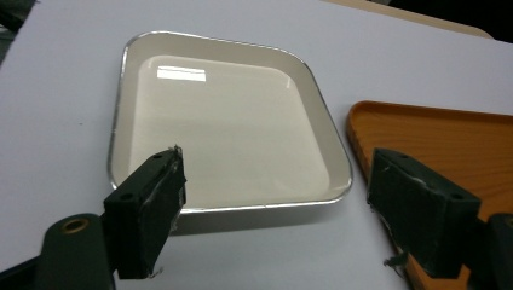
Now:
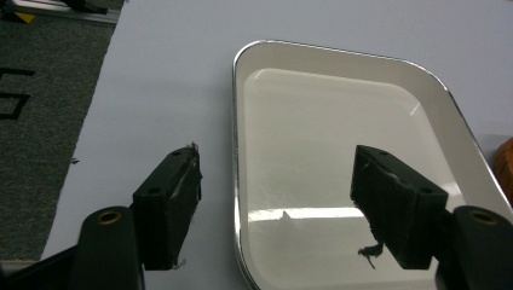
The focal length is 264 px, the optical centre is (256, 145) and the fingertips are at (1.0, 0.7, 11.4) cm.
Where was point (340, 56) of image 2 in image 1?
[224, 44]
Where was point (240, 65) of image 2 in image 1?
[130, 54]
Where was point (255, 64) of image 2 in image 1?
[147, 52]
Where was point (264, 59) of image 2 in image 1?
[155, 48]
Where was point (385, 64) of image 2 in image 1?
[263, 52]
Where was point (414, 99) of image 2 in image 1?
[290, 80]
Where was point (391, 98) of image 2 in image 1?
[271, 79]
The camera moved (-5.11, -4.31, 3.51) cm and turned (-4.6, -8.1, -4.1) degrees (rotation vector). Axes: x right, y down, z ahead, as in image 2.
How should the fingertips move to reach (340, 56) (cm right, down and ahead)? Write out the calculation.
In image 1: (224, 44)
Lens distortion: small
With the camera's turn undone = (224, 44) rotated by (4.6, 8.1, 4.1) degrees = (269, 19)
Shift in x = 269 - 340 = -71 px
Pixels from centre = 269 - 256 = 13 px
Depth = (focal length × move right - pixels from centre × move ahead) / shift = (264 × (-5.11) - 13 × 3.51) / (-71) = (-1349.04 - 45.63) / (-71) = -1394.67 / (-71) = 19.6 cm
Right of the camera = (x - centre x) × depth / focal length = (340 - 256) × 19.6 / 264 = 6.2 cm
Down from the camera = (y - centre y) × depth / focal length = (56 - 145) × 19.6 / 264 = -6.6 cm
Offset = (right, down, depth) - fingertips = (6.2, -6.6, 19.6) - (1.0, 0.7, 11.4) = (5.2, -7.3, 8.2) cm
If I closed now, would that point be between the fingertips? no
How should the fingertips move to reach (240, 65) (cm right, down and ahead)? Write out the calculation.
In image 1: (130, 54)
Lens distortion: small
With the camera's turn undone = (130, 54) rotated by (4.6, 8.1, 4.1) degrees = (177, 28)
Shift in x = 177 - 240 = -63 px
Pixels from centre = 177 - 256 = -79 px
Depth = (focal length × move right - pixels from centre × move ahead) / shift = (264 × (-5.11) - (-79) × 3.51) / (-63) = (-1349.04 - (-277.29)) / (-63) = -1071.75 / (-63) = 17.0 cm
Right of the camera = (x - centre x) × depth / focal length = (240 - 256) × 17.0 / 264 = -1.0 cm
Down from the camera = (y - centre y) × depth / focal length = (65 - 145) × 17.0 / 264 = -5.2 cm
Offset = (right, down, depth) - fingertips = (-1.0, -5.2, 17.0) - (1.0, 0.7, 11.4) = (-2.0, -5.9, 5.6) cm
If I closed now, would that point be between the fingertips? no
